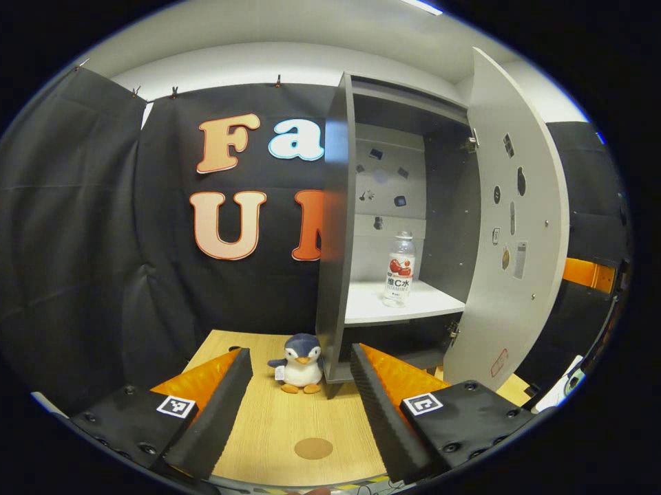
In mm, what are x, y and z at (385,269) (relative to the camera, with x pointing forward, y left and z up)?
(733, -191, -85)

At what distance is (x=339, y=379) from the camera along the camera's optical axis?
461 millimetres

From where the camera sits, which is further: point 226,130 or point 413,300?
point 226,130

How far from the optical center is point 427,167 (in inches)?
27.74

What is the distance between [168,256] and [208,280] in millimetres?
223

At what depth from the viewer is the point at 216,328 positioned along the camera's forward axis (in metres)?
0.842

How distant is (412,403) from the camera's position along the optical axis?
68 mm

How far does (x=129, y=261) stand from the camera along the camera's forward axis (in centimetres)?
61.0

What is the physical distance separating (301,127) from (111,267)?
1034 mm

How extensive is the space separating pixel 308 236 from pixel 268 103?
2.419 feet

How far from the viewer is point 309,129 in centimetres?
82.9

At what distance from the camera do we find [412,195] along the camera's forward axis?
723mm

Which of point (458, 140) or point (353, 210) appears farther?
point (458, 140)

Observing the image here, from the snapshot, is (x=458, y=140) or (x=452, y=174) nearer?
(x=458, y=140)

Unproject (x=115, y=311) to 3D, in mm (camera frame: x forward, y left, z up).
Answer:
(506, 815, -284)

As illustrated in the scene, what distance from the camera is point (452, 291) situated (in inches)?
22.61

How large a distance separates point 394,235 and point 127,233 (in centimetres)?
104.1
